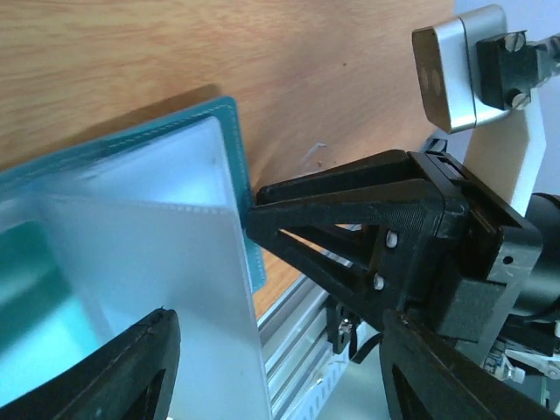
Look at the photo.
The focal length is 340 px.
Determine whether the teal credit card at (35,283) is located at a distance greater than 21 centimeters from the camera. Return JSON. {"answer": false}
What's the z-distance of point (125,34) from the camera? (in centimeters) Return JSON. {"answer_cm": 10.9}
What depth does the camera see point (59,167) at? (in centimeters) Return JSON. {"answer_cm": 9.9}
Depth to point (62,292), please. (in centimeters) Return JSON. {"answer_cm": 10.9}
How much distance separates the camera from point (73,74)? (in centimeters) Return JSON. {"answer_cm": 10.0}
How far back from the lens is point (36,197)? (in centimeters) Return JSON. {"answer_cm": 9.7}
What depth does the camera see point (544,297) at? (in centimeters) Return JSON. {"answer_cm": 13.8}
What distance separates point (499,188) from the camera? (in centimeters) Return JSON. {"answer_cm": 13.6}
